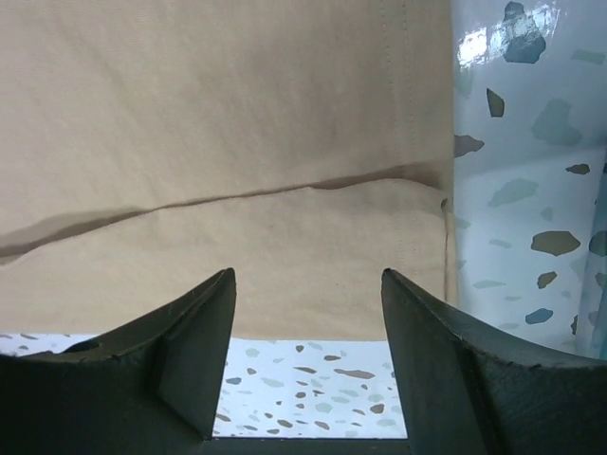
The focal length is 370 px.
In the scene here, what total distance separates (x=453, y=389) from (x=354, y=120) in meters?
0.111

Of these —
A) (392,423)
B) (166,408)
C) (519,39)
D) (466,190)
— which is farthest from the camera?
(392,423)

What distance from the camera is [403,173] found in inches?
6.53

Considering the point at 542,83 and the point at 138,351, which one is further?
the point at 542,83

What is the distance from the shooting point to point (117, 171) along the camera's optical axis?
193 mm

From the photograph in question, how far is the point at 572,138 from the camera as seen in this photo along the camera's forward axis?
5.61 inches

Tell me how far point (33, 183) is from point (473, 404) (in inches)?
9.54

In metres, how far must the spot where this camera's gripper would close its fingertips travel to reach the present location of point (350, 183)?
0.052

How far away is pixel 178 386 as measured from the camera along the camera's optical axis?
3.36 inches

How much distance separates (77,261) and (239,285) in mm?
115

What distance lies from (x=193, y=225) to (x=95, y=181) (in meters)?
0.057

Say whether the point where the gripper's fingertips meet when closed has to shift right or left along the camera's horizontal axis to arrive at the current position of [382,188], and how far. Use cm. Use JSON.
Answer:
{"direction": "right", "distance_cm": 3.4}

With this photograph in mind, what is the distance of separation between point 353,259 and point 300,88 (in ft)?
0.316

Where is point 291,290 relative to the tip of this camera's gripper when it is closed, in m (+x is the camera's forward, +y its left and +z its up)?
(0.084, 0.011, -0.018)

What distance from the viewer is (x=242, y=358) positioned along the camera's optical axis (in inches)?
11.96

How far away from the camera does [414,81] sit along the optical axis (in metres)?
0.139

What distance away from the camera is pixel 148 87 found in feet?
0.521

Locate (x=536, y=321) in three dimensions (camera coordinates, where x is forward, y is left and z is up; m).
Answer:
(0.215, -0.131, -0.052)

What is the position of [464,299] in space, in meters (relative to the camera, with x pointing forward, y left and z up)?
(0.213, -0.088, -0.038)

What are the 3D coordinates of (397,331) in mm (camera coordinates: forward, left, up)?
(122, -28, -32)

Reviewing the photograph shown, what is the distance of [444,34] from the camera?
0.416 ft

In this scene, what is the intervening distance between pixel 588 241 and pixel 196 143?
0.619ft

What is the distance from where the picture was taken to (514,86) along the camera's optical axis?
0.134m

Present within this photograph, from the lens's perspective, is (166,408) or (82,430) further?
(166,408)

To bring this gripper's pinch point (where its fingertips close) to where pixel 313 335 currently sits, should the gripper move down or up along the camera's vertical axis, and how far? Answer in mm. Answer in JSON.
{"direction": "down", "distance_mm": 54}

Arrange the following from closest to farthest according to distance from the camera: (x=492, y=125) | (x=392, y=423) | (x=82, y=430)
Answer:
(x=82, y=430), (x=492, y=125), (x=392, y=423)

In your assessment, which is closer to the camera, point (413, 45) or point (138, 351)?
point (138, 351)
